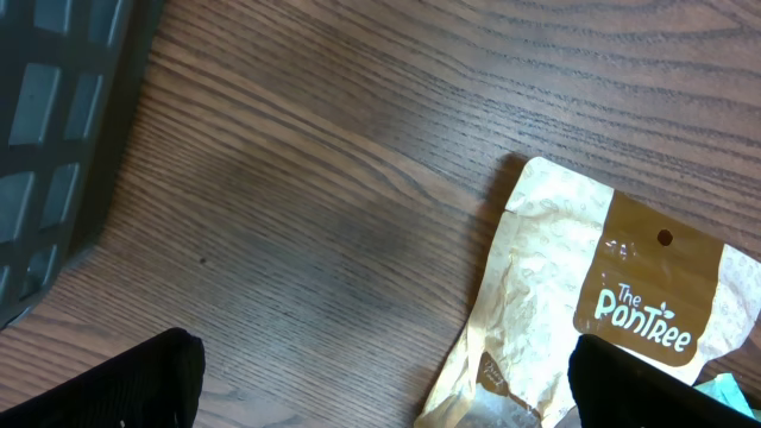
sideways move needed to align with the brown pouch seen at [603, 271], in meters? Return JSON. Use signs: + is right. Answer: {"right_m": 0.101}
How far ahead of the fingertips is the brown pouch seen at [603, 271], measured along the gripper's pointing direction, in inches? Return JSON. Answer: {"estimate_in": 2.9}
